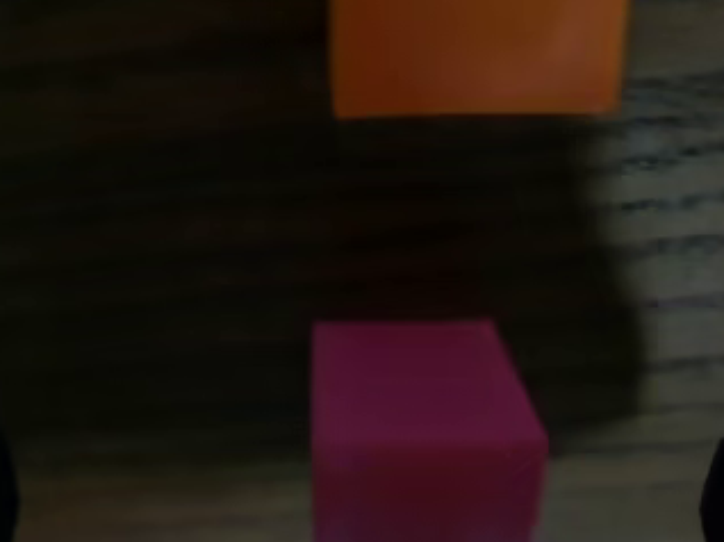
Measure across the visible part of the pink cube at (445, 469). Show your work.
True span ≈ 2.5 cm
Edges: (313, 469), (543, 469)
Apparent span = 543 - 313 = 230 px
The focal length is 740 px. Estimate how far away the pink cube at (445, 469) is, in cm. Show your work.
Depth = focal length · true span / apparent span = 740 · 2.5 / 230 = 8.0 cm
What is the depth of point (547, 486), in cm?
11.4
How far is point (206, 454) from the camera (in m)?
0.108
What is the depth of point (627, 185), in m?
0.098
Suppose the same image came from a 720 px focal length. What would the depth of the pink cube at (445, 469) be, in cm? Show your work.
Depth = focal length · true span / apparent span = 720 · 2.5 / 230 = 7.8 cm
